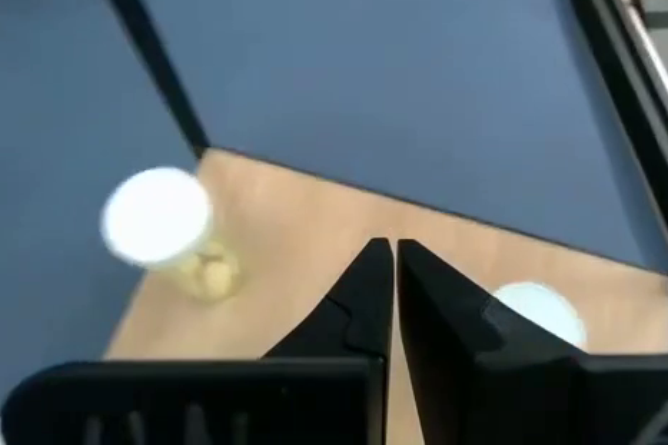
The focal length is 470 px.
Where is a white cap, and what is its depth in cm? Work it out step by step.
Pixel: (156, 215)
Edges: (105, 242), (206, 192)
Size in pixels = sqrt((206 - 105)**2 + (242 - 192)**2) = 113 px
Physical size ~ 2.7 cm
Depth = focal length * physical size / size in pixels = 470 * 2.7 / 113 = 11.2 cm
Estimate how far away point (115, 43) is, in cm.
26.6
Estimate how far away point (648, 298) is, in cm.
17.4
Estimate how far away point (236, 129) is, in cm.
24.6
